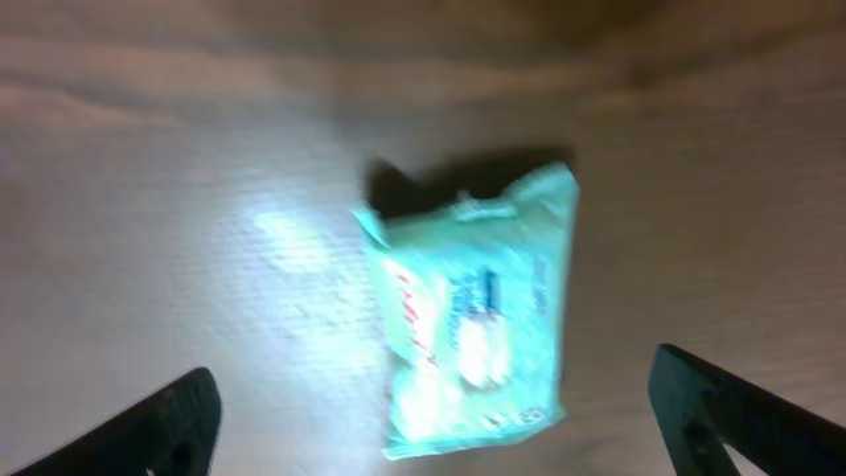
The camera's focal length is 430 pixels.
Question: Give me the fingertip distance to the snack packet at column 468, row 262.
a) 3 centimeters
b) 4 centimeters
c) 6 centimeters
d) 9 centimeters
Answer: c) 6 centimeters

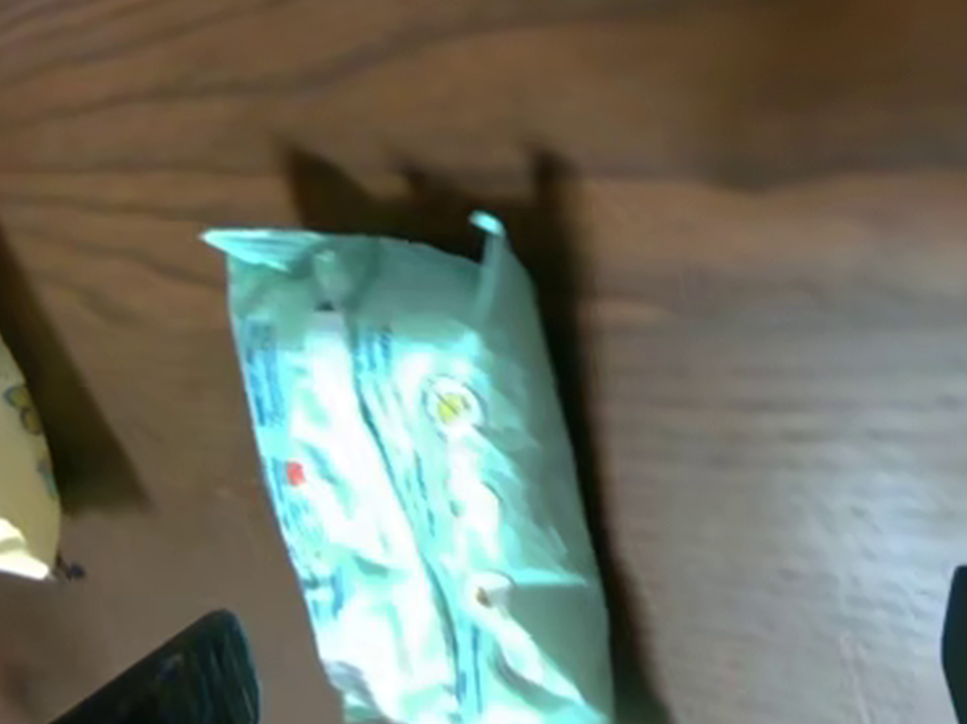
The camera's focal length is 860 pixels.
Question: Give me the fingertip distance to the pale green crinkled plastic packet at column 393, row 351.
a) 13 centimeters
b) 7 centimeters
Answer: b) 7 centimeters

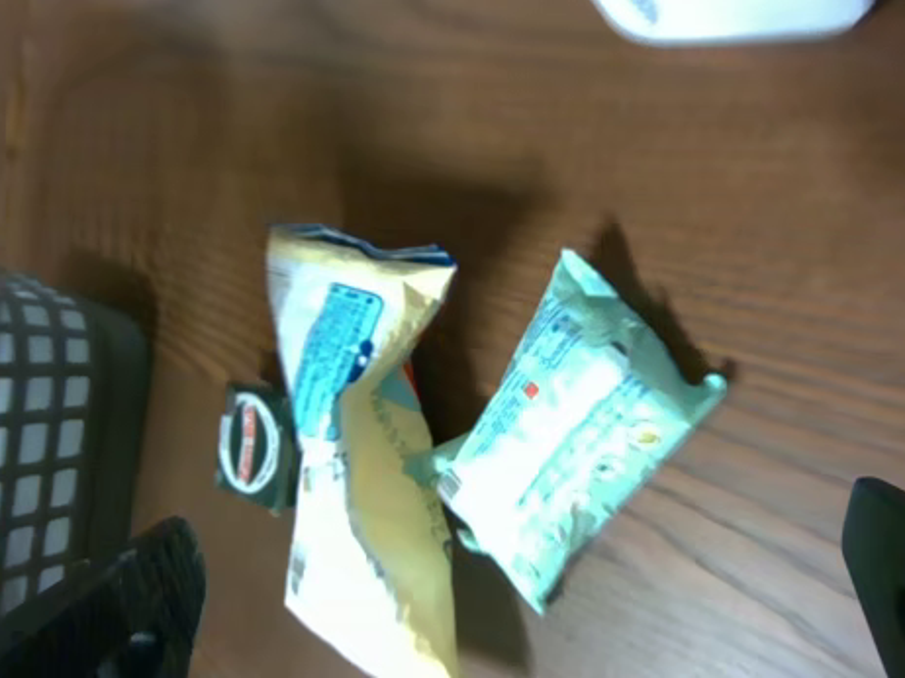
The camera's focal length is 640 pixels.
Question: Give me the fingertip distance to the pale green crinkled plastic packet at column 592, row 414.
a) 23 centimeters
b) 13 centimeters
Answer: b) 13 centimeters

